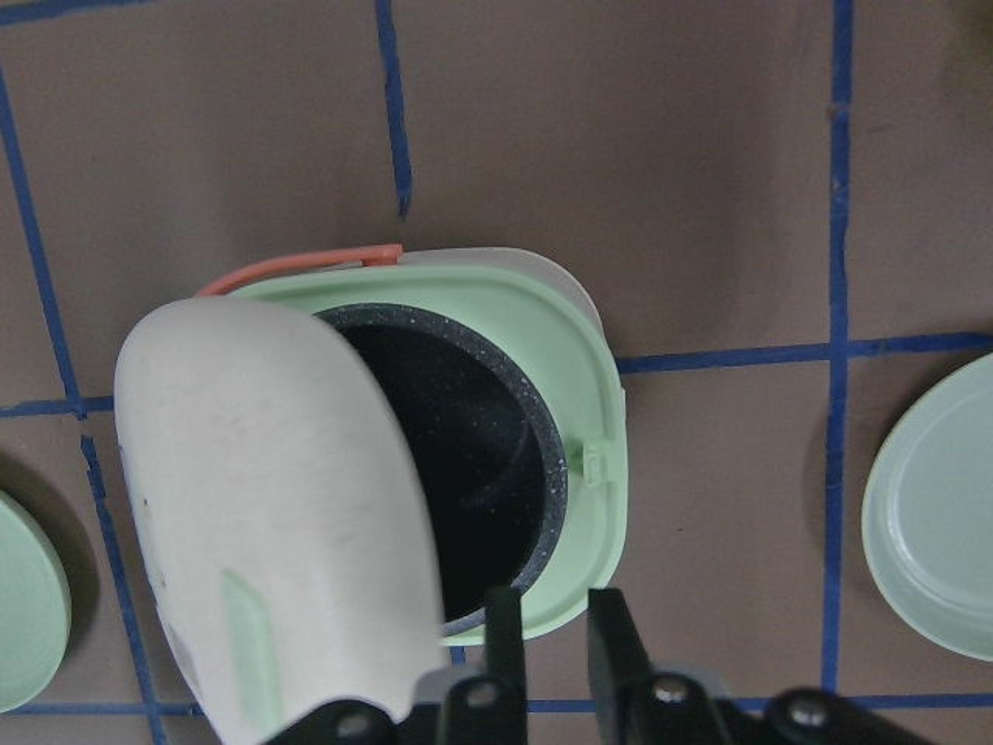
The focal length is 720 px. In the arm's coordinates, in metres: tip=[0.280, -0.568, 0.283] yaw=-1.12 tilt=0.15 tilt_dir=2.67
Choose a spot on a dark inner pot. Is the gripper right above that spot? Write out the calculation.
Dark inner pot: at (467, 467)
Going straight down, the gripper lands at: (569, 470)
Gap right in the picture ≈ -0.056 m
Gap up in the picture ≈ -0.031 m
Picture right, in the arm's axes = (cos(yaw), sin(yaw)) = (cos(-1.12), sin(-1.12)) = (0.436, -0.900)
Picture up, in the arm's axes = (-sin(yaw), cos(yaw)) = (0.900, 0.436)
Move = gap right × picture right + gap up × picture up = -0.056 × (0.436, -0.900) + (-0.031) × (0.900, 0.436) = (-0.052, 0.037) m
New position = tip + move = (0.280, -0.568) + (-0.052, 0.037) = (0.228, -0.531) m
Length of the move = √((-0.052)² + 0.037²) = 0.064 m
Lined up (within 0.02 m)? 0.064 ≥ 0.02, so no
